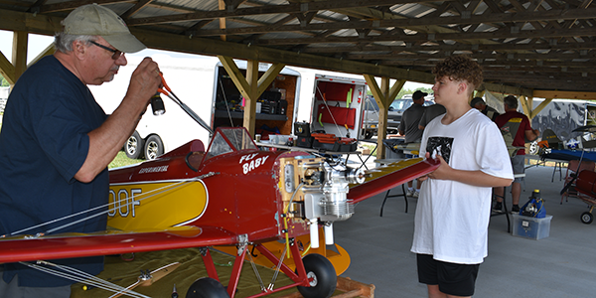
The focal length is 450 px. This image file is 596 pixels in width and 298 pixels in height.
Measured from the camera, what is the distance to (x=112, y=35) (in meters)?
1.59

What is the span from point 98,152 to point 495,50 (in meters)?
9.78

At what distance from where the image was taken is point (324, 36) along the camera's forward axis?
9383 millimetres

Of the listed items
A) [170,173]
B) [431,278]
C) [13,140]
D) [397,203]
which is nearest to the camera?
[13,140]

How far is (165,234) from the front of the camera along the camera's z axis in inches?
96.8

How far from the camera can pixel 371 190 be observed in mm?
2594

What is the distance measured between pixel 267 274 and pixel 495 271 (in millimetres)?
2378

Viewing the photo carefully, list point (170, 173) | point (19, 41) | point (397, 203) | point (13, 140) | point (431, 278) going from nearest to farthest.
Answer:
point (13, 140) < point (431, 278) < point (170, 173) < point (19, 41) < point (397, 203)

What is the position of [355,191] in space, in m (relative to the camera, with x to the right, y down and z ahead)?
(0.34, 0.25, 2.69)

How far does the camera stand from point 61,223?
1554 mm

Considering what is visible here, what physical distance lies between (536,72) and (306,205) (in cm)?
1389

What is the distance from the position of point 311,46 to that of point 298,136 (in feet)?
10.4

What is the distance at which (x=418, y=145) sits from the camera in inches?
265

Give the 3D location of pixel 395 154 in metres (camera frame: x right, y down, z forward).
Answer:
(1.82, 0.10, 8.45)

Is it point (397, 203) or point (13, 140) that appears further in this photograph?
point (397, 203)

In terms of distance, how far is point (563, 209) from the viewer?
8.38 m

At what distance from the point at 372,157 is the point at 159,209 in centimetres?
1281

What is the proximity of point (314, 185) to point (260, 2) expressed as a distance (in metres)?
5.92

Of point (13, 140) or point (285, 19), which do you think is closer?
point (13, 140)

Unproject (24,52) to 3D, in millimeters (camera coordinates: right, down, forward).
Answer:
(-4010, -1419, 6652)

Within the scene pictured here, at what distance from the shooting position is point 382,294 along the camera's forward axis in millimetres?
3793

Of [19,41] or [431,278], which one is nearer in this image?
[431,278]

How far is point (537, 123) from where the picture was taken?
23.2 metres
